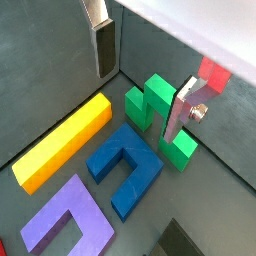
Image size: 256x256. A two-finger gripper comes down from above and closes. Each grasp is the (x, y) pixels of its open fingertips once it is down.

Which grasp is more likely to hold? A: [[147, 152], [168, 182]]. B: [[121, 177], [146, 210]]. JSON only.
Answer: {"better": "B", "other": "finger_hits_object"}

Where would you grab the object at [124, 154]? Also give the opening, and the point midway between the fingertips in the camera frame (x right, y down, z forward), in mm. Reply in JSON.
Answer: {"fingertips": [[115, 178], [163, 194]], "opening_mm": 89, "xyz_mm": [25, 77, 283]}

